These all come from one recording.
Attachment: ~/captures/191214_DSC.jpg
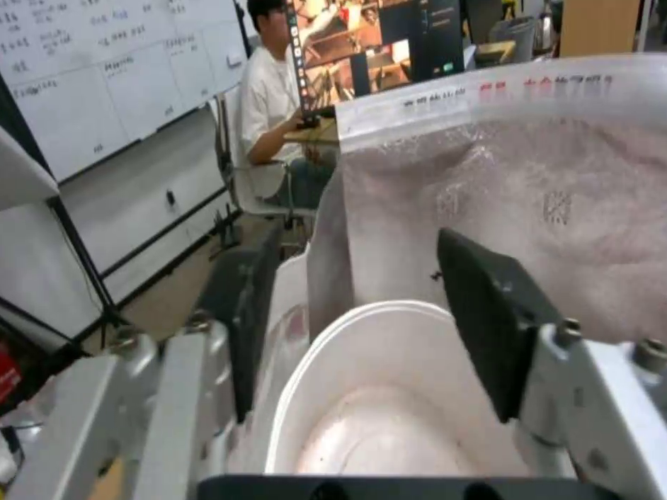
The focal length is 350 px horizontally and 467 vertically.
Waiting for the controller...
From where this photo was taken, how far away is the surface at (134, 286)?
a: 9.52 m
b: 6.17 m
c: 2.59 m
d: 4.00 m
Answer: c
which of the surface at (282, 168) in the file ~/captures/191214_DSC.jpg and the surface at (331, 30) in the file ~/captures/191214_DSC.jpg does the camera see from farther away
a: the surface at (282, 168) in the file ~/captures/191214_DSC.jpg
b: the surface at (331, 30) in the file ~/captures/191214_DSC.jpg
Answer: a
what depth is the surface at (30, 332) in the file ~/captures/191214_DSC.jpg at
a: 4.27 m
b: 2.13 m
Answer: b
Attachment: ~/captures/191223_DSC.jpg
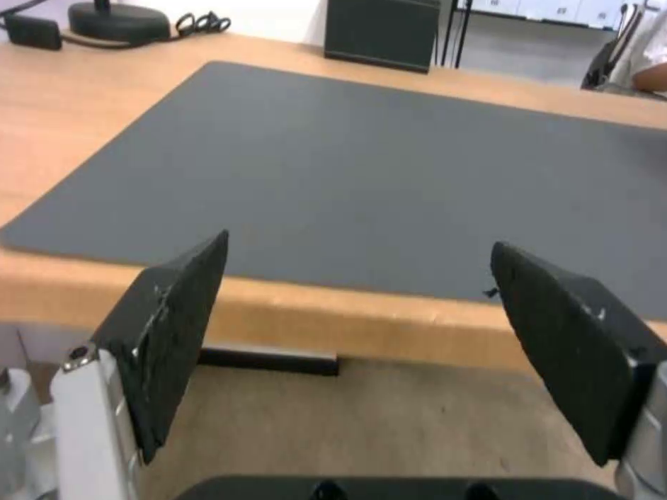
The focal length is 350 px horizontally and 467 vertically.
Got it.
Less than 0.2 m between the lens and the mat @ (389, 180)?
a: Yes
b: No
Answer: b
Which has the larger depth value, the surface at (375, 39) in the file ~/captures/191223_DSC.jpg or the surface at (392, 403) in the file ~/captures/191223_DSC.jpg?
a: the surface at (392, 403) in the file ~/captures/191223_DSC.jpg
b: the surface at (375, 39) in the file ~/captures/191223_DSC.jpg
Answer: a
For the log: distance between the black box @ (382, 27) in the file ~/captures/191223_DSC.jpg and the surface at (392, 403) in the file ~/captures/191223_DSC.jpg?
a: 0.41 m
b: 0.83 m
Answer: b
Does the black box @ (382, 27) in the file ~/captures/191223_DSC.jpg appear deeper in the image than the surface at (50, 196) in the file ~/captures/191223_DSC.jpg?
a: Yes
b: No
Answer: a
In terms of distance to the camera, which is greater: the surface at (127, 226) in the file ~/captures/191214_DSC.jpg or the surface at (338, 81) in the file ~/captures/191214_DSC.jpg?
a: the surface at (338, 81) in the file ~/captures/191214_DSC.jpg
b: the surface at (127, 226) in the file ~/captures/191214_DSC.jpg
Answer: b
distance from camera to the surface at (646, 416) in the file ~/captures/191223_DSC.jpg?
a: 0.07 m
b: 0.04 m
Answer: a
